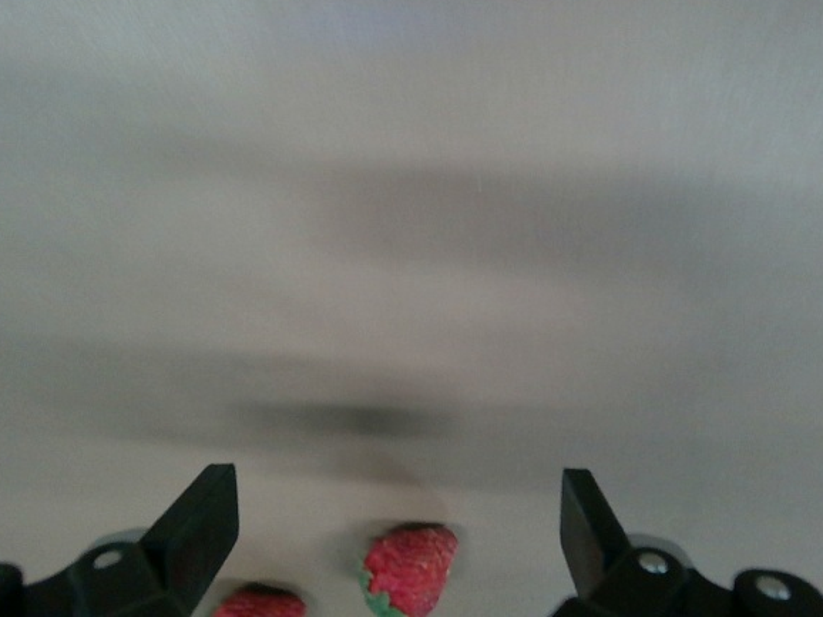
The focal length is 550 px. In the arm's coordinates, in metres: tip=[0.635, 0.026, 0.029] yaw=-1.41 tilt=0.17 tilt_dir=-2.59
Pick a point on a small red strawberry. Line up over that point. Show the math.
Small red strawberry: pixel (406, 563)
Where the gripper would land: (403, 422)
Gap right in the picture ≈ 0.000 m
Gap up in the picture ≈ -0.048 m
Picture right, in the arm's axes = (cos(yaw), sin(yaw)) = (cos(-1.41), sin(-1.41)) = (0.160, -0.987)
Picture up, in the arm's axes = (-sin(yaw), cos(yaw)) = (0.987, 0.160)
Move = gap right × picture right + gap up × picture up = 0.000 × (0.160, -0.987) + (-0.048) × (0.987, 0.160) = (-0.047, -0.008) m
New position = tip + move = (0.635, 0.026) + (-0.047, -0.008) = (0.588, 0.018) m
Distance to move = √((-0.047)² + (-0.008)²) = 0.048 m
Lined up before moving (within 0.02 m)? 0.048 ≥ 0.02, so no
